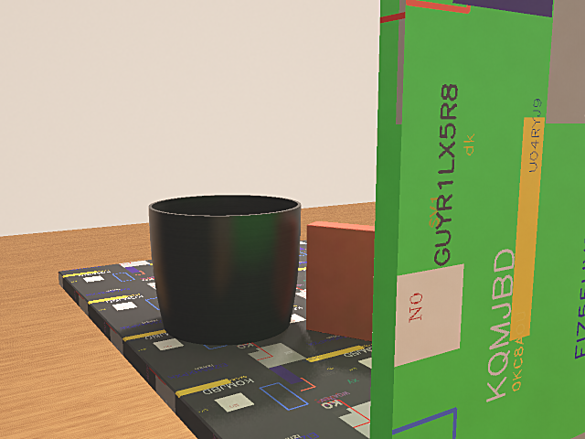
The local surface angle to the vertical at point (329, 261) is 0 degrees.
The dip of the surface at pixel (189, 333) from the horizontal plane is 79 degrees.
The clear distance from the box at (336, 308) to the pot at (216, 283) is 13 mm.
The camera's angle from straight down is 80 degrees.
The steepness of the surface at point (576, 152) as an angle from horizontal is 90 degrees.
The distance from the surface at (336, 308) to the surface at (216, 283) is 183 mm.
